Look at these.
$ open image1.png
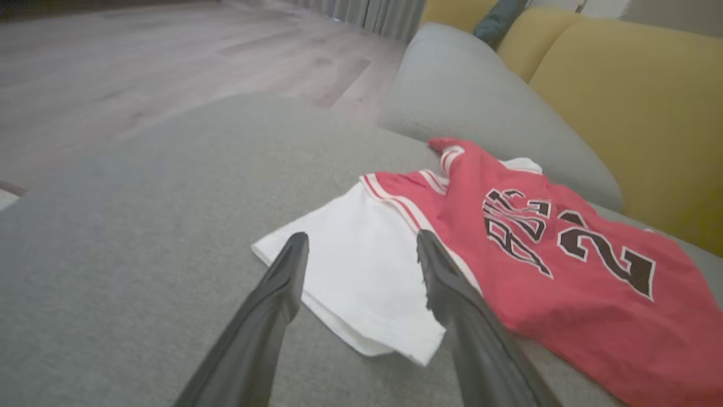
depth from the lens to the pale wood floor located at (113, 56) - 112.4 cm.
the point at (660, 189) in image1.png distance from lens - 54.7 cm.
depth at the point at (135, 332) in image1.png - 13.6 cm.
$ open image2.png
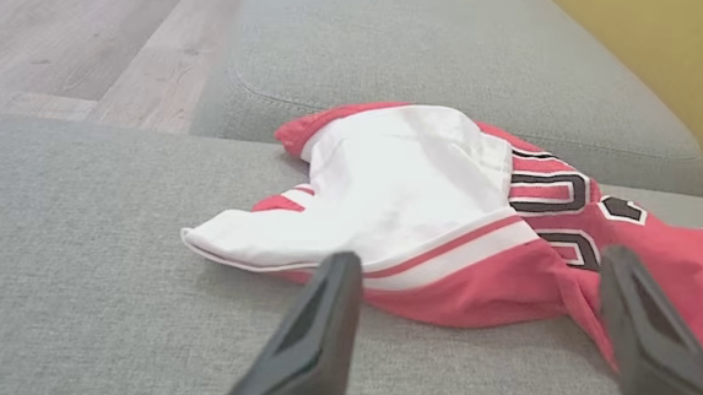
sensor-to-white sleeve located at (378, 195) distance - 26.8 cm.
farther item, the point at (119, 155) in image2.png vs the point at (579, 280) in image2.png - The point at (119, 155) in image2.png.
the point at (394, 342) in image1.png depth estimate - 14.9 cm.
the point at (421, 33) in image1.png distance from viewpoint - 167.1 cm.
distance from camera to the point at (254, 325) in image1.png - 6.6 cm.
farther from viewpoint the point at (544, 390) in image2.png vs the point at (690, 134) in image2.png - The point at (690, 134) in image2.png.
